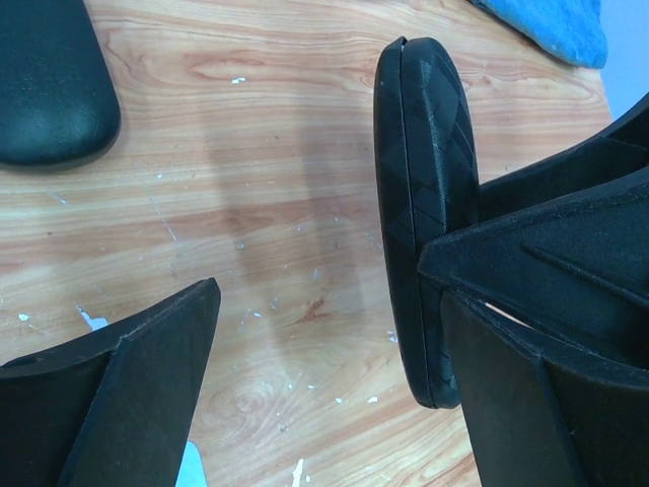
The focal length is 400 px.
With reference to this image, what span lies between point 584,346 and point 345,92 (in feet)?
0.744

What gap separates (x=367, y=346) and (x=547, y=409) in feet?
0.614

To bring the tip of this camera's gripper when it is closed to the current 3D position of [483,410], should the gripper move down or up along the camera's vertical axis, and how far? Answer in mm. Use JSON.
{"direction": "down", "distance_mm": 27}

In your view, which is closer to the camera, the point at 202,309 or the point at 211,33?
the point at 202,309

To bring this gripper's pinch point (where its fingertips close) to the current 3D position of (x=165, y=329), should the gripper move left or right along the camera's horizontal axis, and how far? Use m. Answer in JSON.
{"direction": "left", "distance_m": 0.043}

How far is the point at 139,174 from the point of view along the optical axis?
8.03 inches

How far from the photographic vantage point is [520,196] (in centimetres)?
18.8

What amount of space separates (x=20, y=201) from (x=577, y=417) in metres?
0.218

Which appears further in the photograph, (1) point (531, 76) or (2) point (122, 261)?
(1) point (531, 76)

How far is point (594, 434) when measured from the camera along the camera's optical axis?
0.063 m

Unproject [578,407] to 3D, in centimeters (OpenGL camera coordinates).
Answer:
(4.3, -2.8, -6.7)

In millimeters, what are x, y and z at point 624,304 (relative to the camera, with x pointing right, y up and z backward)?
(91, -18, -121)

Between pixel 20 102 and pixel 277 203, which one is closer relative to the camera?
pixel 20 102

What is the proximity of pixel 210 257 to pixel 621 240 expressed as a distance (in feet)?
0.598

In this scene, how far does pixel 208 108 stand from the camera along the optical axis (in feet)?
0.754

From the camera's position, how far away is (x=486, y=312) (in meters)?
0.115

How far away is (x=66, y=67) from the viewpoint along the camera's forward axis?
0.537ft

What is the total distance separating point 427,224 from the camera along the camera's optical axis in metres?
0.145

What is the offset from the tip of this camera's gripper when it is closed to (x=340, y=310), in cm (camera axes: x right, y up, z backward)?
(0.7, -2.2, -10.4)

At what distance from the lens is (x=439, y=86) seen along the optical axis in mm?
136

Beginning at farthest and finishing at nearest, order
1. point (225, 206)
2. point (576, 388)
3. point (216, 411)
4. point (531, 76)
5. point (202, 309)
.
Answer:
point (531, 76) > point (225, 206) > point (216, 411) > point (202, 309) > point (576, 388)

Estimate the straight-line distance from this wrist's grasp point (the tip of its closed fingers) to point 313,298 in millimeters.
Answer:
97

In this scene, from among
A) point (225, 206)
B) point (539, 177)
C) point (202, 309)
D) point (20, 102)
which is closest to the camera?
point (202, 309)

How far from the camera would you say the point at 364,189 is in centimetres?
28.1

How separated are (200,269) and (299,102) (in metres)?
0.129

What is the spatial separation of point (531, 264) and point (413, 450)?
0.190 m

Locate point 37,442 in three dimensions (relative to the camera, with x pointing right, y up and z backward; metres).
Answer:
(-0.046, -0.031, -0.062)
